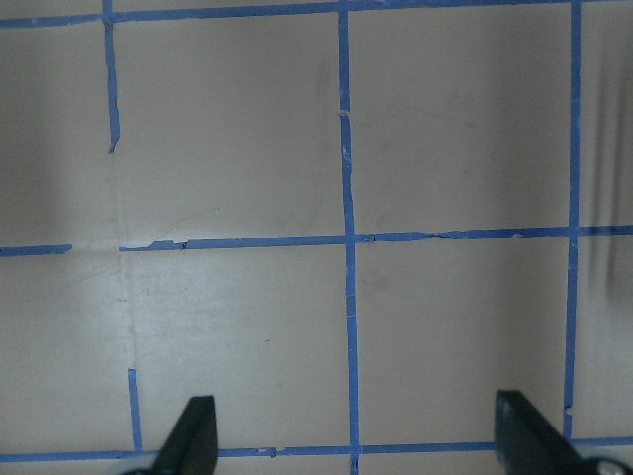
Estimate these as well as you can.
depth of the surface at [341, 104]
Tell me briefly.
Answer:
Around 47.8 centimeters.
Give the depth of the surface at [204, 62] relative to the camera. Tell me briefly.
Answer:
The depth is 47.6 centimeters.
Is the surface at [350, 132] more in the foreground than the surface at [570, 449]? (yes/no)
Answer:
no
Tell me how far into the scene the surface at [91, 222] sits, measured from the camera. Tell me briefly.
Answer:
Roughly 49.5 centimeters from the viewpoint.
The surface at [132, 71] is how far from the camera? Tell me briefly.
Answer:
Roughly 47.8 centimeters.
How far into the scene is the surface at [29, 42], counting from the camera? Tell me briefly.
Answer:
47.6 centimeters, roughly.
